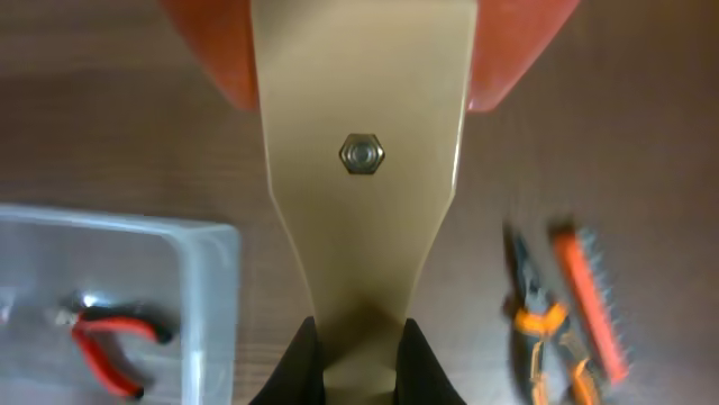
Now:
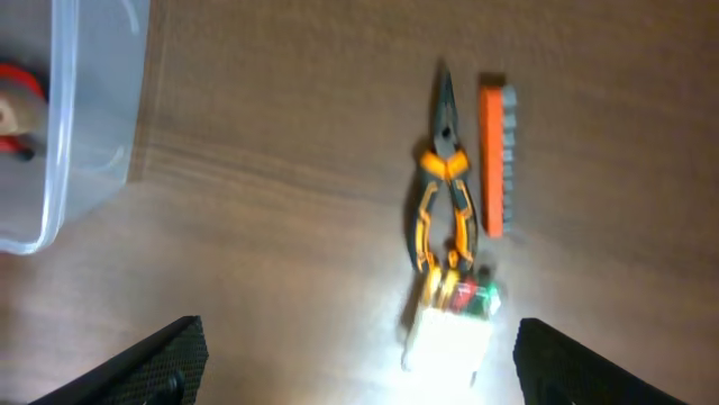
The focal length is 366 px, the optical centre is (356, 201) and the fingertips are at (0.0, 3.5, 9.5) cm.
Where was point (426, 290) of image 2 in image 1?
out of view
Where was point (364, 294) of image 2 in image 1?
out of view
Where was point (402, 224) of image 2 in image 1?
[514, 386]
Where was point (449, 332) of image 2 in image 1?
out of view
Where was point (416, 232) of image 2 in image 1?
[532, 394]
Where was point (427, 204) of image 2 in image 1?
[536, 366]
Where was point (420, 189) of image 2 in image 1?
[525, 352]
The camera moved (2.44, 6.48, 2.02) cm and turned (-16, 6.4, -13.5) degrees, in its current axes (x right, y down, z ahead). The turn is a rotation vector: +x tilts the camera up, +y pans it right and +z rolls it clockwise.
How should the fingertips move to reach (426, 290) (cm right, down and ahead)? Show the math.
In image 1: out of view, so can't triangulate
Estimated depth ≈ 33.0 cm
Right of the camera = (x - centre x) × depth / focal length = (426 - 356) × 33.0 / 366 = 6.3 cm
Down from the camera = (y - centre y) × depth / focal length = (290 - 201) × 33.0 / 366 = 8.0 cm
From the fingertips = (right, down, depth) - fingertips = (6.3, 8.0, 33.0) - (0.0, 3.5, 9.5) = (6.3, 4.5, 23.5) cm
Between the fingers? no
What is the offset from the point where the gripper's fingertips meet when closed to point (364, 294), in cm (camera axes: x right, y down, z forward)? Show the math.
In image 1: out of view, so can't triangulate
Estimated depth ≈ 34.6 cm
Right of the camera = (x - centre x) × depth / focal length = (364 - 356) × 34.6 / 366 = 0.8 cm
Down from the camera = (y - centre y) × depth / focal length = (294 - 201) × 34.6 / 366 = 8.8 cm
From the fingertips = (right, down, depth) - fingertips = (0.8, 8.8, 34.6) - (0.0, 3.5, 9.5) = (0.8, 5.3, 25.1) cm
Between the fingers? no
